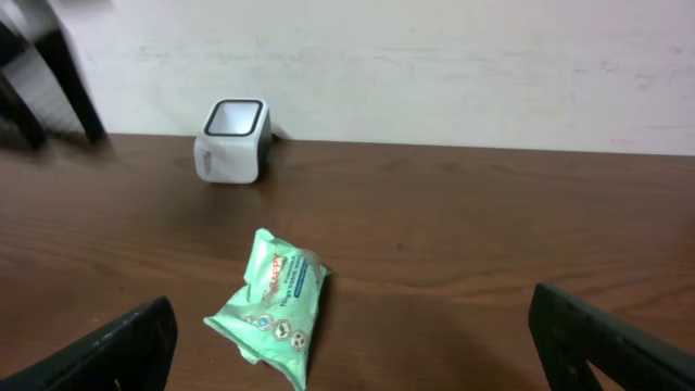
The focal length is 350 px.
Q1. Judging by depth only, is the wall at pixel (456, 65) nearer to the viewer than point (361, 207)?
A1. no

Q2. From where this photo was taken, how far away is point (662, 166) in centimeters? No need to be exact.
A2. 51

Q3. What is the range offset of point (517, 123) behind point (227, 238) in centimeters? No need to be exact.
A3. 16

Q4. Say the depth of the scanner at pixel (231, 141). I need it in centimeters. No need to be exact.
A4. 46

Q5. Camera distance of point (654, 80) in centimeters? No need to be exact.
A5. 49

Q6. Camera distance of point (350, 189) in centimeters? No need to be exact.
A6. 47

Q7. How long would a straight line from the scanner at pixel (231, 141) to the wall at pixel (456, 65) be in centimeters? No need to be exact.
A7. 34

